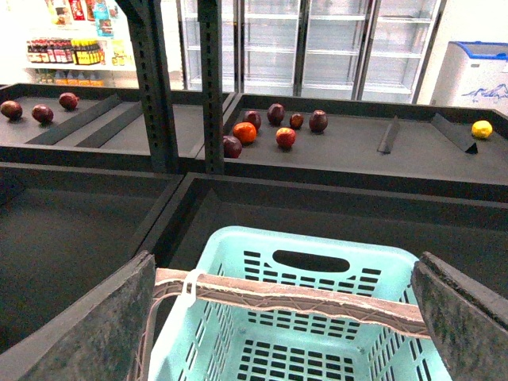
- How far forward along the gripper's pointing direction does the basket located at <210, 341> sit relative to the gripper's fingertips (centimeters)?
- That'd be 17.7 centimeters.
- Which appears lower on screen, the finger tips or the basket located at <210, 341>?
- The basket located at <210, 341> is lower in the 2D image.
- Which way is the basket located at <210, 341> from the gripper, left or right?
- Should be left.
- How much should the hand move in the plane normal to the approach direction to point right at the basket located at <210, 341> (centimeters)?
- Shift 6.3 centimeters left and 29.5 centimeters down.
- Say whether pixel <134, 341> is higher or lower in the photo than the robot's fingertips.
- Pixel <134, 341> is lower in the photo.
